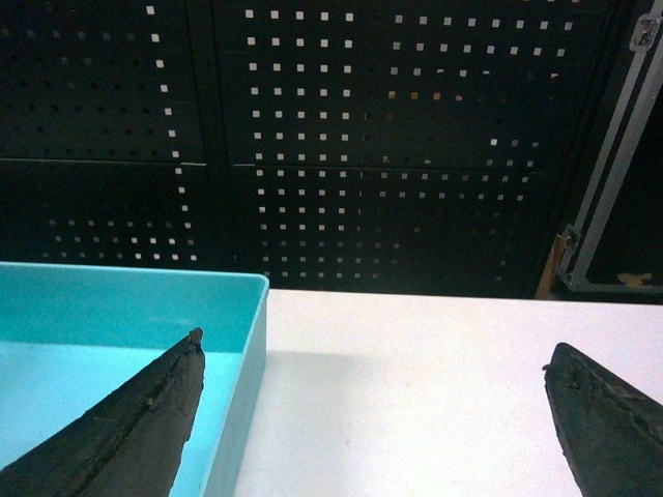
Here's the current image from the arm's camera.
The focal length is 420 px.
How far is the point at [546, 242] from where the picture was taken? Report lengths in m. That's 0.824 m.
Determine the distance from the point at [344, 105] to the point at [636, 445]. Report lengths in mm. They're about 673 mm apart.
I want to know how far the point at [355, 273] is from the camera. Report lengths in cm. It's roughly 85.5 cm from the lens.
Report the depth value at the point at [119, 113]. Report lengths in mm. About 690 mm from the camera.
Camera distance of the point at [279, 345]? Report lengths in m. It's roughly 0.452 m from the lens.
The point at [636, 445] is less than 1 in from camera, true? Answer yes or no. no
